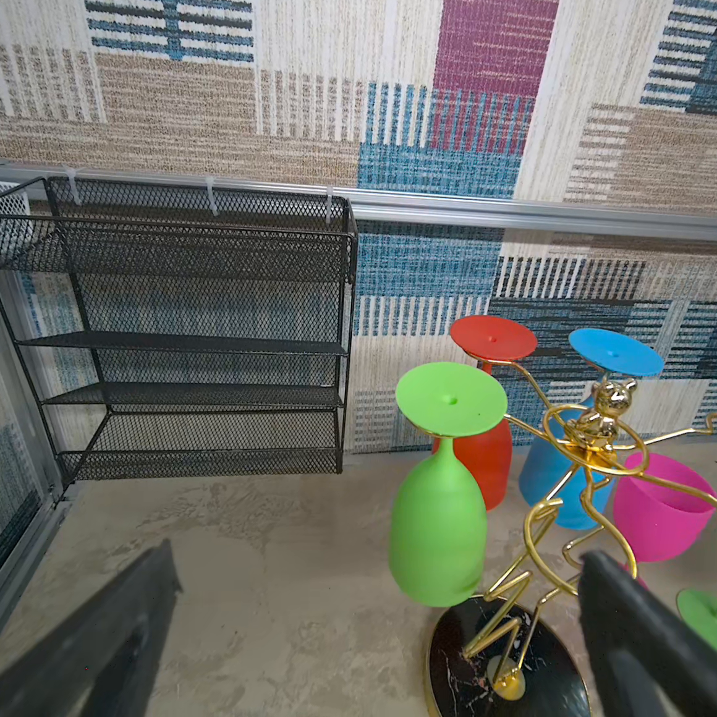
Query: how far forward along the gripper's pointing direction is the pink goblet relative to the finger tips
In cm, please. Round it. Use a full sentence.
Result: Along the gripper's pointing direction, the pink goblet lies ahead of the fingertips by 23 centimetres.
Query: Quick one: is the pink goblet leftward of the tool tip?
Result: no
